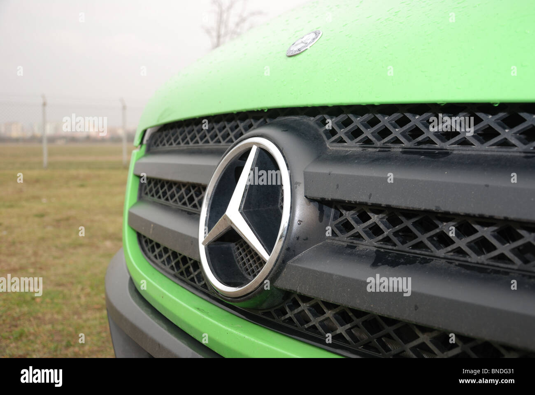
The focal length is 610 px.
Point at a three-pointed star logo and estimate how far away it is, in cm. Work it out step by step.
Pixel: (236, 215)
Edges: (237, 233), (253, 145)
Size in the image = sqrt((253 - 237)^2 + (233 - 145)^2) = 89 px
True size ≈ 11.1 cm
Depth = focal length * true size / size in the image = 610 * 11.1 / 89 = 76.1 cm
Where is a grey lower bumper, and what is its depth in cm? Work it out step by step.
Pixel: (142, 321)
Edges: (106, 272), (177, 356)
Size in the image = sqrt((177 - 106)^2 + (356 - 272)^2) = 110 px
True size ≈ 17.1 cm
Depth = focal length * true size / size in the image = 610 * 17.1 / 110 = 94.8 cm
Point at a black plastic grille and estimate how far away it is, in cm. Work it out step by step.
Pixel: (341, 321)
Edges: (143, 252), (529, 354)
Size in the image = sqrt((529 - 143)^2 + (354 - 252)^2) = 399 px
True size ≈ 45.5 cm
Depth = focal length * true size / size in the image = 610 * 45.5 / 399 = 69.6 cm
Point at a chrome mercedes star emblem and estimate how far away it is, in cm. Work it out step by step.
Pixel: (245, 217)
Edges: (229, 296), (259, 137)
Size in the image = sqrt((259 - 229)^2 + (296 - 137)^2) = 162 px
True size ≈ 20.4 cm
Depth = focal length * true size / size in the image = 610 * 20.4 / 162 = 76.8 cm
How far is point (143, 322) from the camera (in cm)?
91.8
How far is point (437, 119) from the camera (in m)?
0.649
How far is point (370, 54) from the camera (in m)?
0.683
